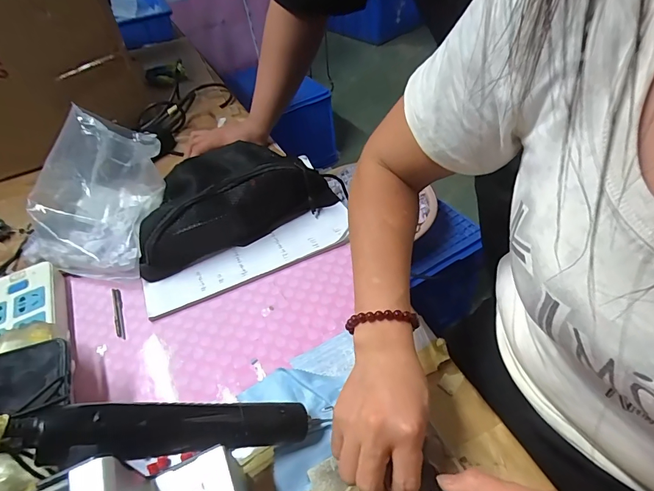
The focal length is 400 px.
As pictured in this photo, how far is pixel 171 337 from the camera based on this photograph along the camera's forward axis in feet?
1.55

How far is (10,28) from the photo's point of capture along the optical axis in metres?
0.95

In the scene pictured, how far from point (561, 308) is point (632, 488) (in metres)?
0.20

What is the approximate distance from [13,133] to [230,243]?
24.19 inches

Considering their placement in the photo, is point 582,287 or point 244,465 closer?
point 582,287

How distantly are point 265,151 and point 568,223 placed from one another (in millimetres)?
464

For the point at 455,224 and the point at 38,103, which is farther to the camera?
the point at 455,224

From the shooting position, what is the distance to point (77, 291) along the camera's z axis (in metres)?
0.56

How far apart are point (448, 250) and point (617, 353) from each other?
2.842ft

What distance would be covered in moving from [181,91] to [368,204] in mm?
817

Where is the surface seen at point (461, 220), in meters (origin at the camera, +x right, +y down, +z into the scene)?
(0.379, -0.071, 1.125)

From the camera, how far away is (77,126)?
595mm

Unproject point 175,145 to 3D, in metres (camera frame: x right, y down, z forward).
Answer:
(-0.313, -0.207, 0.823)

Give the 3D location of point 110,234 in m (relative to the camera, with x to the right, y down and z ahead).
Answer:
(-0.322, -0.016, 0.594)

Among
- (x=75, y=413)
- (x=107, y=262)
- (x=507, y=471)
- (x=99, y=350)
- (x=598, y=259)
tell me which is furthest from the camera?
(x=107, y=262)

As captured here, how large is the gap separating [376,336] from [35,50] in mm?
1192

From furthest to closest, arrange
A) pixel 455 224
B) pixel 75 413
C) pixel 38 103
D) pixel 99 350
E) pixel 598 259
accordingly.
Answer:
pixel 455 224, pixel 38 103, pixel 99 350, pixel 75 413, pixel 598 259

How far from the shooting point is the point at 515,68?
233mm

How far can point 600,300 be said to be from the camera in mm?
208

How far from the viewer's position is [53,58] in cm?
104.8

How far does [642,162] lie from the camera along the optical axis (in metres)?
0.20

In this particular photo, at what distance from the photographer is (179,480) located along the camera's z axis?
291 millimetres

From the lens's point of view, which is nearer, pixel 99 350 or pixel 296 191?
pixel 99 350
